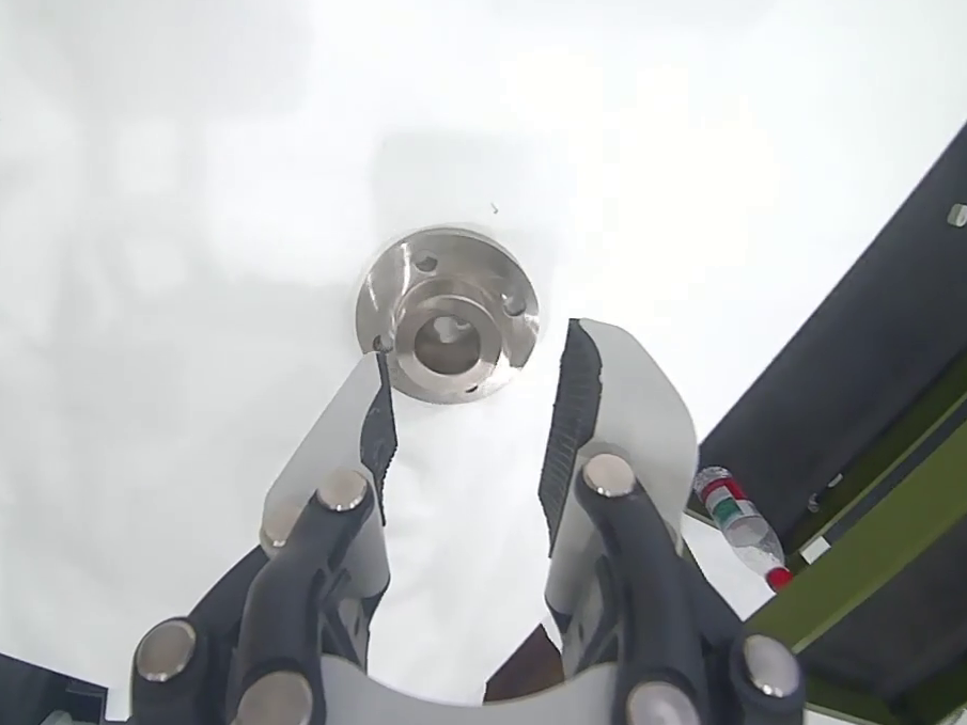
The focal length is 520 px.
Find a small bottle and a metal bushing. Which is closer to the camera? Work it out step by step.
Small bottle: pixel (730, 508), depth ≈ 76.1 cm
Metal bushing: pixel (450, 309), depth ≈ 14.3 cm
Compare the depths: 14.3 < 76.1
Answer: metal bushing
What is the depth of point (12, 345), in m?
0.165
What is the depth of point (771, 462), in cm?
81.7
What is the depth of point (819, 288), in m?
0.162
